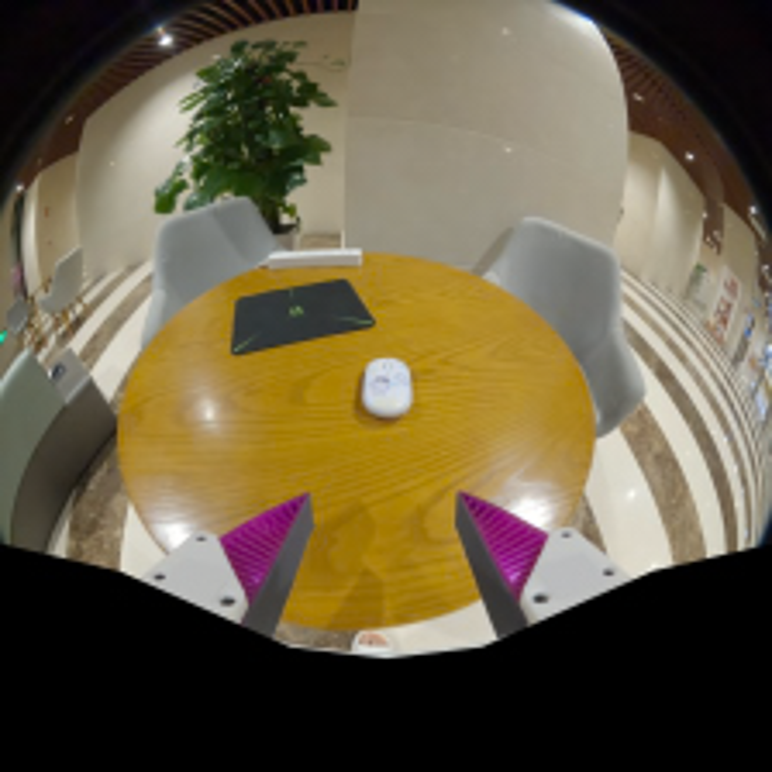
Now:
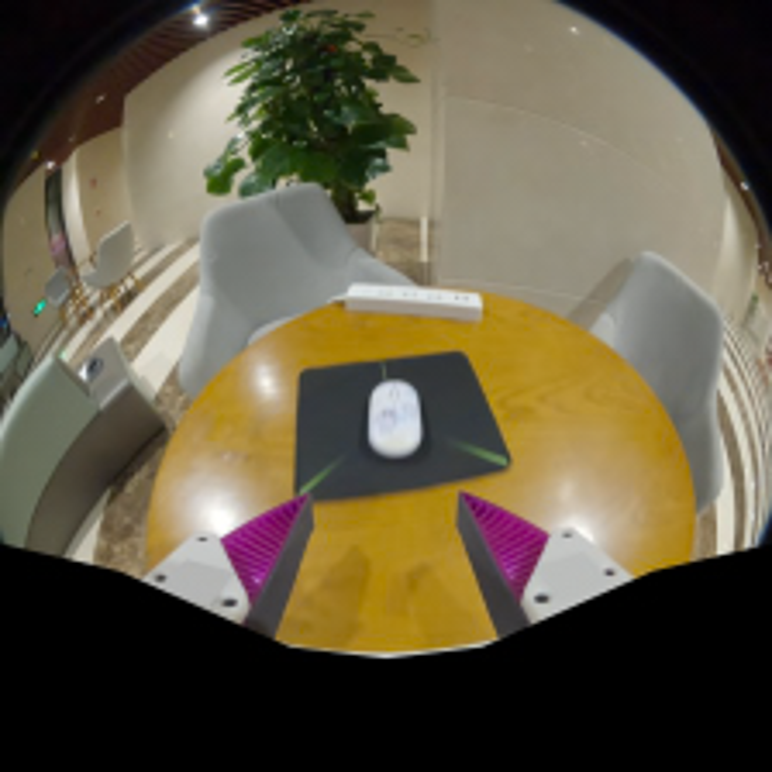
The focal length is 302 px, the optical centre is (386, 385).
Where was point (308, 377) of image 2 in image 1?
[241, 303]
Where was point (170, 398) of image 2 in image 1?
[123, 401]
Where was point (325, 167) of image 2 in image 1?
[254, 184]
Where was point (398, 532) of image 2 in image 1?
[297, 359]
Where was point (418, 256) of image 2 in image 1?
hidden
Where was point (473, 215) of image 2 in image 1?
[369, 208]
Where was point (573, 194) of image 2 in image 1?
[453, 180]
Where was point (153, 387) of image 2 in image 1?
[107, 395]
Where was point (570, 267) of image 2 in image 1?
[457, 241]
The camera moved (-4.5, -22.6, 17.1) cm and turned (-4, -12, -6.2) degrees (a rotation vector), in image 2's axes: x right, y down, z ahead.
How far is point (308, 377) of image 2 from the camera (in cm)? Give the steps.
Same point in image 1: (241, 303)
Lens distortion: too large to triangulate
Depth: about 41.9 cm
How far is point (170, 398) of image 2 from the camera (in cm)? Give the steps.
Same point in image 1: (123, 401)
Lens distortion: too large to triangulate
Depth: about 137.7 cm
